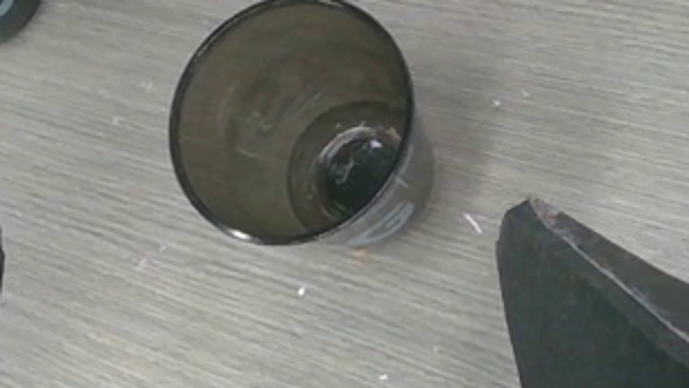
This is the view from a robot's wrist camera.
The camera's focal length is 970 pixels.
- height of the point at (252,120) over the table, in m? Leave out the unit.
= 0.06
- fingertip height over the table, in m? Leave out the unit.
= 0.25
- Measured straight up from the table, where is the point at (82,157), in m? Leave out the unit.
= 0.00
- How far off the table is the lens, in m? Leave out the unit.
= 0.39
